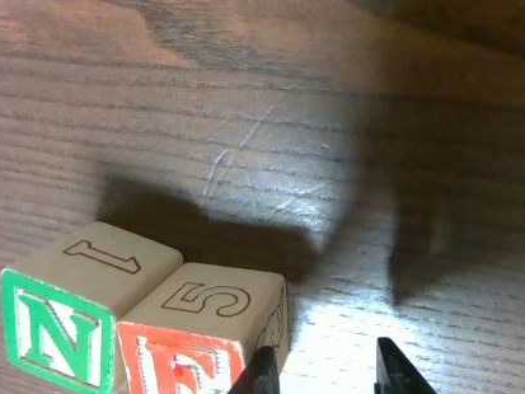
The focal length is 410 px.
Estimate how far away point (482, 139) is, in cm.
8.8
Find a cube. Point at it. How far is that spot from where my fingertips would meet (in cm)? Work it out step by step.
Where the fingertips would meet: pixel (314, 378), depth ~ 9.5 cm
Cube: pixel (71, 287), depth ~ 9.2 cm
Ahead = object depth - fingertip depth = 9.2 - 9.5 = -0.3 cm
Right of the fingertips ~ -5.4 cm
Down from the fingertips ~ -2.1 cm
Distance = sqrt(ahead**2 + right**2 + down**2) = sqrt((-0.3)**2 + (-5.4)**2 + (-2.1)**2) = 5.8 cm
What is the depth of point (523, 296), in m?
0.098
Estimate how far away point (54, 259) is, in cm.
9.8
